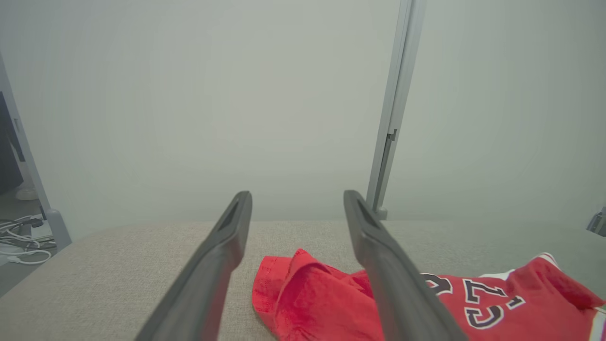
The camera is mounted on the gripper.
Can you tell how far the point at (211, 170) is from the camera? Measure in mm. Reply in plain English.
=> From the viewpoint of this photo, the point at (211, 170) is 665 mm away.
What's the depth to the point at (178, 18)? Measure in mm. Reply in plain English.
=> In this image, the depth of the point at (178, 18) is roughly 520 mm.
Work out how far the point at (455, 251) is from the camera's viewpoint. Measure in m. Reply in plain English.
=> Looking through the camera, the point at (455, 251) is about 0.379 m away.
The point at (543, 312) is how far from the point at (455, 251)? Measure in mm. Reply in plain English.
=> The segment joining the point at (455, 251) and the point at (543, 312) has a length of 172 mm.
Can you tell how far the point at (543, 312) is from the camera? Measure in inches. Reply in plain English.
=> The depth of the point at (543, 312) is 8.2 in.
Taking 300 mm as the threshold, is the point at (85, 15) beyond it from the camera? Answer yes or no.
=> yes
